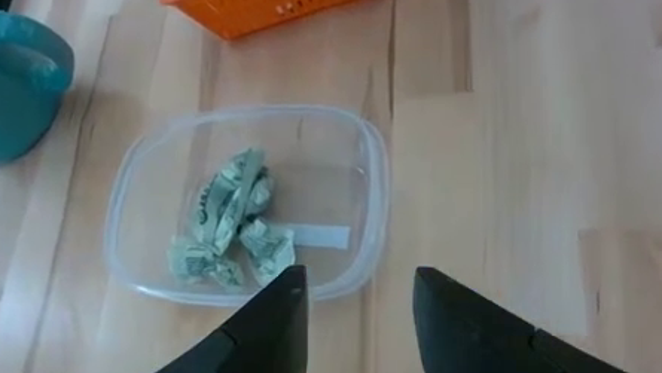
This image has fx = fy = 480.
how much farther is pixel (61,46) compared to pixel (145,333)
2.1 inches.
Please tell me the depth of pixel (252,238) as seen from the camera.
10.0 inches.
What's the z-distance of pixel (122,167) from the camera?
12.8 inches.
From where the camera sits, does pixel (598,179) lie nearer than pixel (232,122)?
Yes.
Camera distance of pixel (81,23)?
15.6 inches.
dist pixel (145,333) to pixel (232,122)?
5.5 inches.
